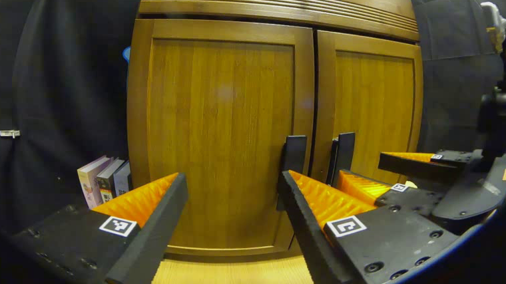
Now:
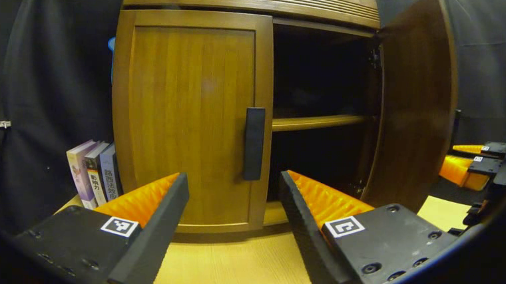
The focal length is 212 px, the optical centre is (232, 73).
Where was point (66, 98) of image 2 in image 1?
[79, 109]
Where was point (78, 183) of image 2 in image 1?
[90, 201]
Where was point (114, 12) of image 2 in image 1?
[129, 21]
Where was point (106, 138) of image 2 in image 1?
[120, 155]
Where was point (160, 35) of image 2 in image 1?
[182, 50]
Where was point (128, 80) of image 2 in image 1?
[145, 102]
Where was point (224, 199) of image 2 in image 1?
[250, 227]
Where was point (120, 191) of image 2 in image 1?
hidden
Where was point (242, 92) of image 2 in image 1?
[279, 116]
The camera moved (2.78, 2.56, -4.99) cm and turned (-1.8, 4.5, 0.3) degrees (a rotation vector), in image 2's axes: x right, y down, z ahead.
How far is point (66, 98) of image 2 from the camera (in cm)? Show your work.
In image 1: (79, 109)
Lens distortion: too large to triangulate
Estimated depth ≈ 64.3 cm
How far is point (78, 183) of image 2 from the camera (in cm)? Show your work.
In image 1: (90, 201)
Lens distortion: too large to triangulate
Estimated depth ≈ 38.4 cm
